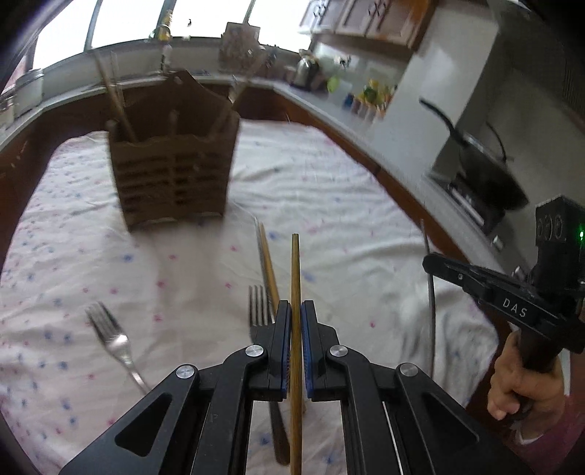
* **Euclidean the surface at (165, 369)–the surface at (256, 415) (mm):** 88
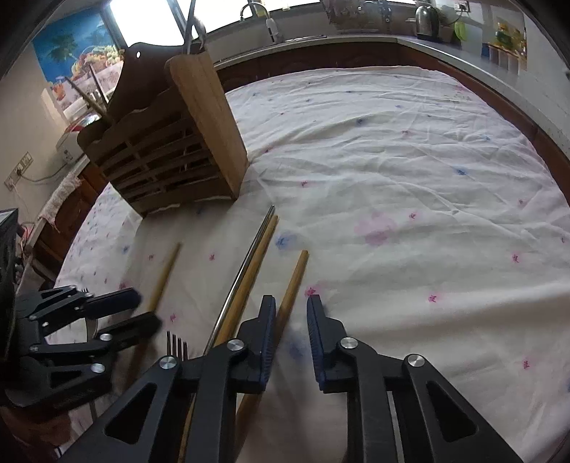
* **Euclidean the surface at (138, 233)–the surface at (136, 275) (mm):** 61
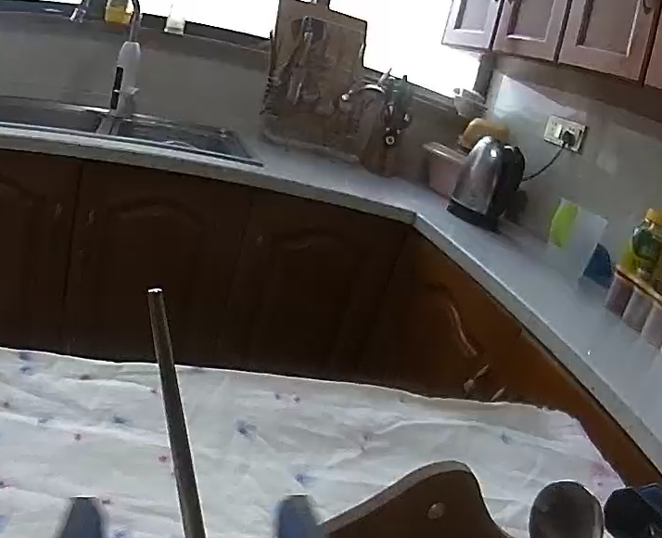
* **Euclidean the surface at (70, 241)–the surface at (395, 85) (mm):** 991
